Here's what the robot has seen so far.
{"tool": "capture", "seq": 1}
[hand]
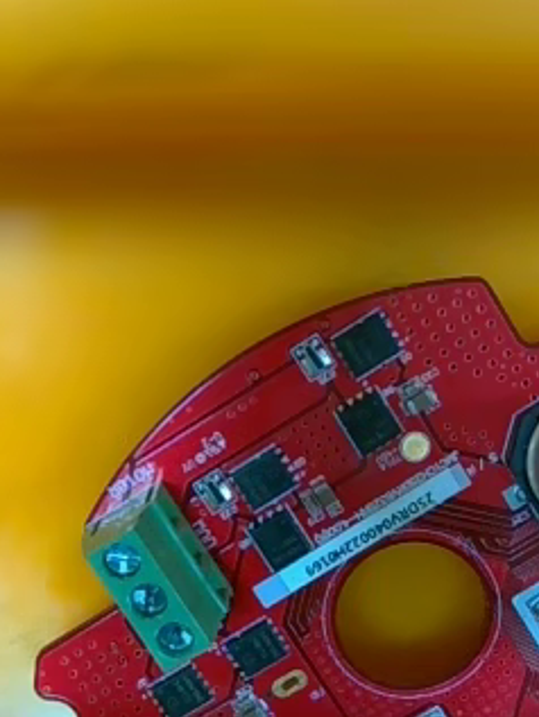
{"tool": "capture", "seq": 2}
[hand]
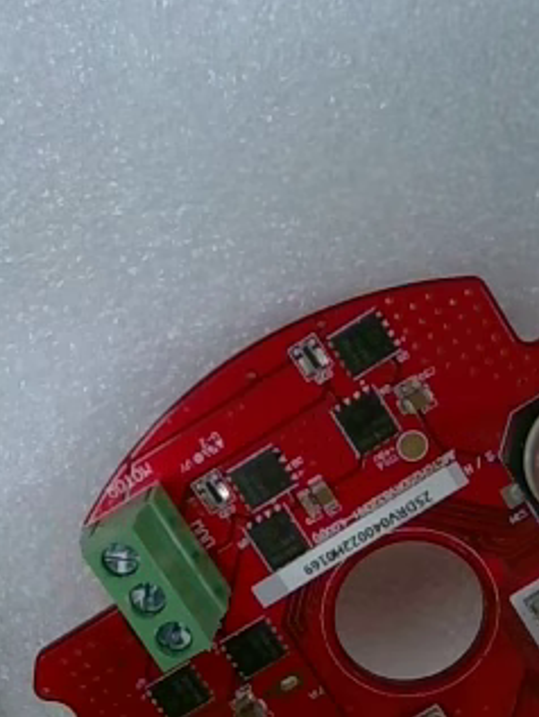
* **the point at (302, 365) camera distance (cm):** 10.8
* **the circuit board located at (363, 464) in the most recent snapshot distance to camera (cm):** 11.1
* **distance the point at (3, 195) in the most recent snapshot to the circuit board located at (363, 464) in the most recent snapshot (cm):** 5.4
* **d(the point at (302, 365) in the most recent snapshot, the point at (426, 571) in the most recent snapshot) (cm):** 3.2
